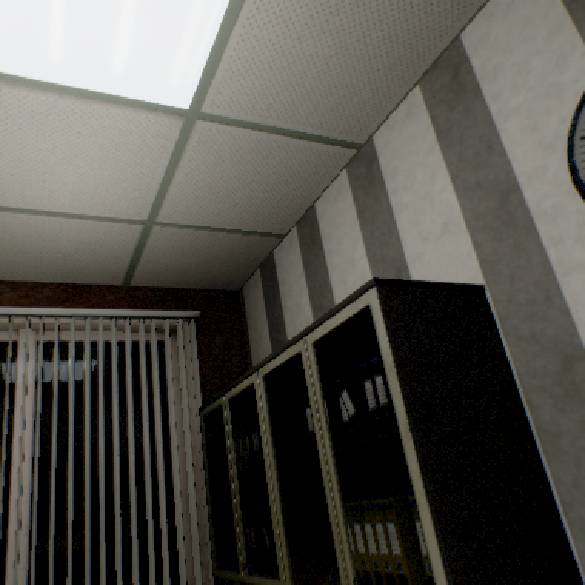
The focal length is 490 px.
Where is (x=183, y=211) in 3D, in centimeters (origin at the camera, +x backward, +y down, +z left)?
(-308, -51, 69)

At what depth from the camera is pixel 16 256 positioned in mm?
3232

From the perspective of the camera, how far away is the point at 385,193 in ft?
8.64

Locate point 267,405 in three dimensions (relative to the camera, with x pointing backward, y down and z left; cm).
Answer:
(-252, 58, 14)

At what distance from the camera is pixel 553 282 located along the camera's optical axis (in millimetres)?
1788

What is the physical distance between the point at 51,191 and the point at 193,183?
0.79 metres

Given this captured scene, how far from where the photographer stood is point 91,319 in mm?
3670

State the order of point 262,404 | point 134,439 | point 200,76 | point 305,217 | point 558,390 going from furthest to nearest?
point 134,439, point 305,217, point 262,404, point 200,76, point 558,390

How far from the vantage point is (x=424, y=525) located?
1.51 m

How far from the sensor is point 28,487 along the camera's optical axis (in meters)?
3.19

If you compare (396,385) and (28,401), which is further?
(28,401)

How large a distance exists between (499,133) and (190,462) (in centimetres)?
283

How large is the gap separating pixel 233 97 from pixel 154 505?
288 centimetres

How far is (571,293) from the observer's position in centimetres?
173

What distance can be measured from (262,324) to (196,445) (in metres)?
1.06

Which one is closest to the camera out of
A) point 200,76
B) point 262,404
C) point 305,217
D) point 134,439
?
point 200,76

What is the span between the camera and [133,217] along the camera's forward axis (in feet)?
10.0

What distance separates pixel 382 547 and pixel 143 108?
2.17 meters

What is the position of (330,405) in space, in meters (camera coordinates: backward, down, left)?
(-2.35, 0.54, -0.17)

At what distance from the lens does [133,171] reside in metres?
2.65

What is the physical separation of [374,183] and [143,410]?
7.37 ft

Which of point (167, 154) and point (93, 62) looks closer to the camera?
point (93, 62)

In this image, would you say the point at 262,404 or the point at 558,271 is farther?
the point at 262,404
